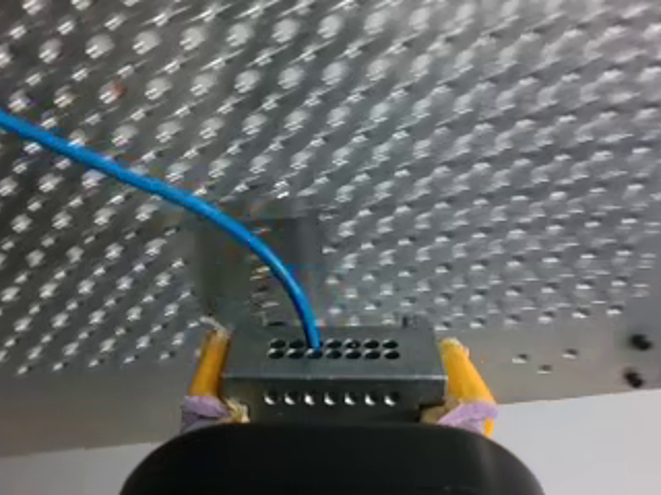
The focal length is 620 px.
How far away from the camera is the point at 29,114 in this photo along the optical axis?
0.918 ft

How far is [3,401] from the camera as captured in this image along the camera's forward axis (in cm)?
35.9

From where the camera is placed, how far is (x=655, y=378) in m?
0.389

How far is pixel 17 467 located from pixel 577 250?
360 mm

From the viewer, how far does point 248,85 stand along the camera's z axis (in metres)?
0.282

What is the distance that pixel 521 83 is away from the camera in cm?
29.1

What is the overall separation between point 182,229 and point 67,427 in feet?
0.513

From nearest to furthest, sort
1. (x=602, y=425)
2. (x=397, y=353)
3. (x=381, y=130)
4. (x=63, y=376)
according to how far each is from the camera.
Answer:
(x=397, y=353)
(x=381, y=130)
(x=63, y=376)
(x=602, y=425)

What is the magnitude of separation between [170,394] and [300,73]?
0.204 m

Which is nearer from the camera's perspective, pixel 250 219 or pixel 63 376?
pixel 250 219

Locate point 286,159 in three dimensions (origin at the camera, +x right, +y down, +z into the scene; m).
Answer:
(-0.021, -0.042, 0.299)

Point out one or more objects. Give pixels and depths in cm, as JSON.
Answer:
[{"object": "holed metal connector", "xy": [335, 380], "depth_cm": 11.7}]

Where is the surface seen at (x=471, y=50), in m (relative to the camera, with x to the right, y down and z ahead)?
(0.063, -0.088, 0.282)

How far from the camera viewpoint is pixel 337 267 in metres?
0.331

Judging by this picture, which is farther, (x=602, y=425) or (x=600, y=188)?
(x=602, y=425)

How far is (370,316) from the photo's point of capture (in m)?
0.350

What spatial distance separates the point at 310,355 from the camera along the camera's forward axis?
0.398 feet

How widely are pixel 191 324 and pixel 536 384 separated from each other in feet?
0.698
